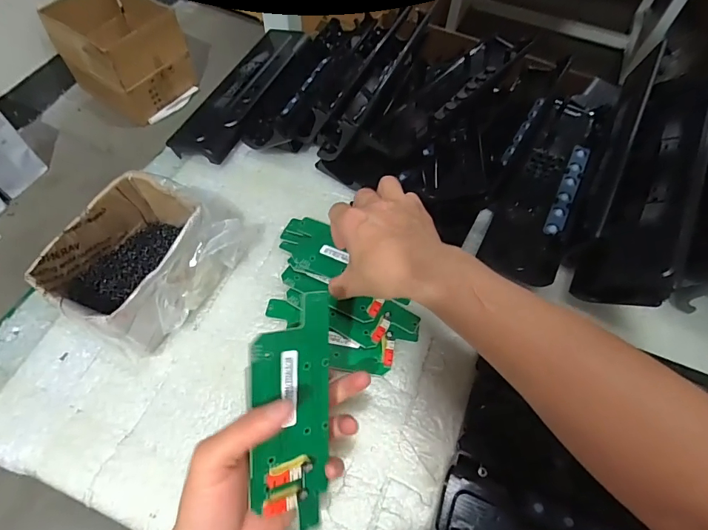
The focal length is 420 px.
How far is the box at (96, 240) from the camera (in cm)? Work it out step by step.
Edge pixels: (172, 184), (71, 316)
Actual span ≈ 14.2 cm
Apparent span = √((172 - 71)² + (316 - 184)²) = 166 px
Distance from the camera = focal length × actual span / apparent span = 420 × 14.2 / 166 = 35.9 cm
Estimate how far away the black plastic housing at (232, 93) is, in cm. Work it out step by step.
Edge pixels: (302, 32), (189, 154)
Actual span ≈ 20.6 cm
Apparent span = √((302 - 189)² + (154 - 32)²) = 166 px
Distance from the camera = focal length × actual span / apparent span = 420 × 20.6 / 166 = 52.1 cm
